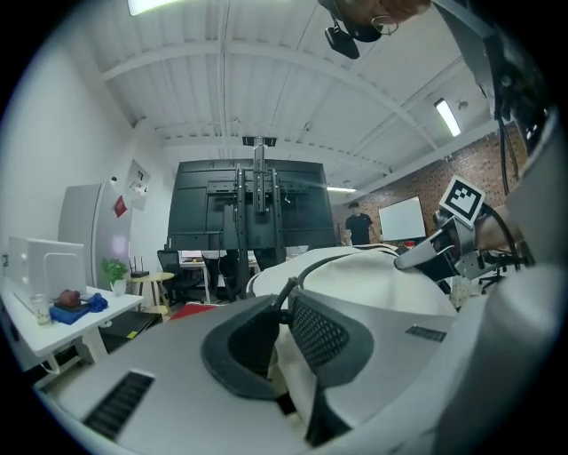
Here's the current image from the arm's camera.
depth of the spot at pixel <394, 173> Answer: 3.25 meters
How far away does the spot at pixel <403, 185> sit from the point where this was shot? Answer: 3.01 meters
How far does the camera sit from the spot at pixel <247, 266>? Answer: 0.71 meters
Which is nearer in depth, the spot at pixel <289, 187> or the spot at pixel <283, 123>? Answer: the spot at pixel <289, 187>
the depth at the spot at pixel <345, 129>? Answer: 2.12 meters
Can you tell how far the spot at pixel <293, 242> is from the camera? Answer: 0.88 meters
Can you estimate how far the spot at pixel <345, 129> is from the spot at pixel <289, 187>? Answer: 2.31 meters
